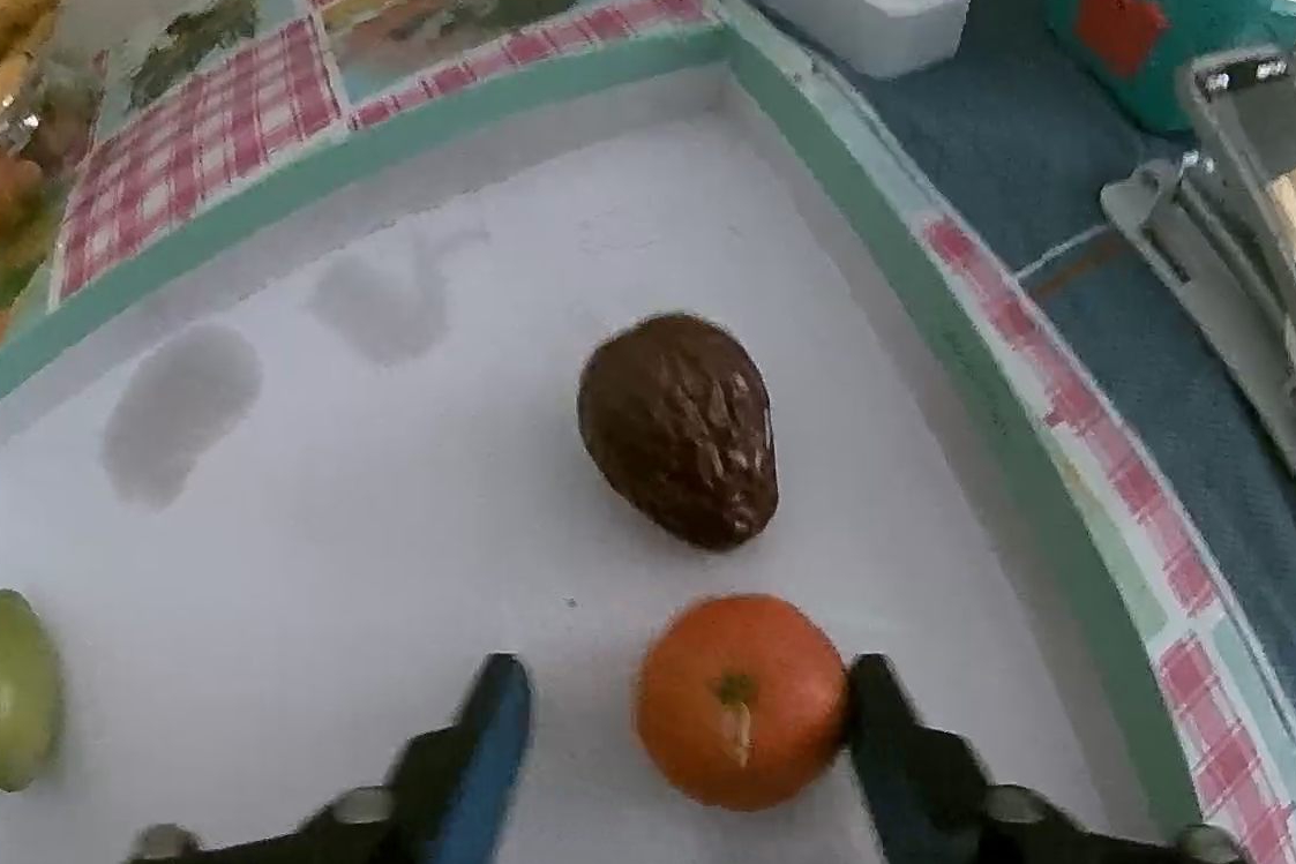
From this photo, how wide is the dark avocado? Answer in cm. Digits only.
3.4
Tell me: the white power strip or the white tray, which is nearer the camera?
white tray
